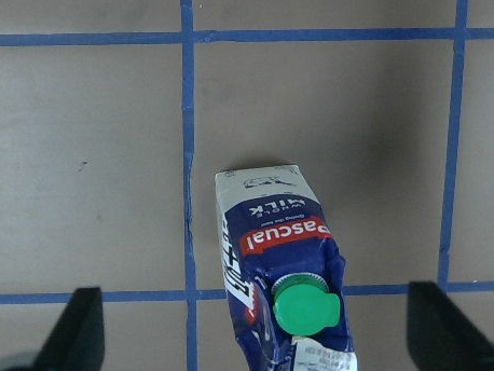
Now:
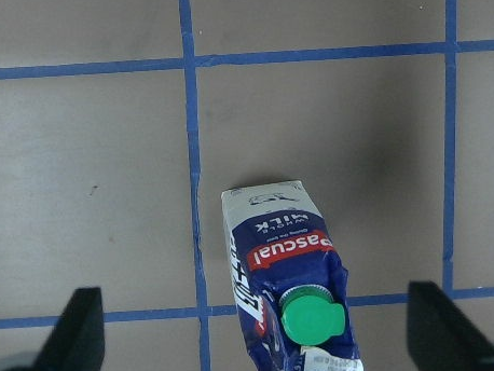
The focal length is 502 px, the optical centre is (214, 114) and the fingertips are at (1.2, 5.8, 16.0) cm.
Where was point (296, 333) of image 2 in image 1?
[288, 322]
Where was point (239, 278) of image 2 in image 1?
[231, 263]
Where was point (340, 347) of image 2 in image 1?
[333, 339]
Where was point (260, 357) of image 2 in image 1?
[249, 345]
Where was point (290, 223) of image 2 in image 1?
[286, 208]
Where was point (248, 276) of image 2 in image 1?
[240, 261]
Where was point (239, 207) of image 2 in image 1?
[233, 190]
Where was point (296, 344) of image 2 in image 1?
[287, 334]
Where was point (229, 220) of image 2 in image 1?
[222, 203]
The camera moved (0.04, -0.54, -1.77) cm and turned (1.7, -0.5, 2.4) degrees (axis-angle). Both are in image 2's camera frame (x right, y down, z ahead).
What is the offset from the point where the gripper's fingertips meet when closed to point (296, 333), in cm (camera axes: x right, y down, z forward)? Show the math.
Match in image 1: (288, 322)
Lens distortion: small
Without the rotation = (288, 322) rotated by (-1.7, 0.5, -2.4) degrees = (303, 337)
Disparity in x = 303 - 296 = 7 px, too small to triangulate
Depth by eye: about 28.2 cm
Right of the camera = (x - centre x) * depth / focal length = (296 - 214) * 28.2 / 502 = 4.6 cm
Down from the camera = (y - centre y) * depth / focal length = (333 - 114) * 28.2 / 502 = 12.3 cm
From the fingertips = (right, down, depth) - fingertips = (4.6, 12.3, 28.2) - (1.2, 5.8, 16.0) = (3.4, 6.5, 12.2) cm
Is that point where the fingertips would close? no
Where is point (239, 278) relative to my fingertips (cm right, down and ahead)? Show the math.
Match in image 1: (231, 263)
Lens distortion: small
Without the rotation = (231, 263) rotated by (-1.7, 0.5, -2.4) degrees = (242, 278)
Disparity in x = 242 - 239 = 3 px, too small to triangulate
Depth by eye: about 35.7 cm
Right of the camera = (x - centre x) * depth / focal length = (239 - 214) * 35.7 / 502 = 1.8 cm
Down from the camera = (y - centre y) * depth / focal length = (278 - 114) * 35.7 / 502 = 11.7 cm
From the fingertips = (right, down, depth) - fingertips = (1.8, 11.7, 35.7) - (1.2, 5.8, 16.0) = (0.6, 5.9, 19.7) cm
Is that point where the fingertips would close? no
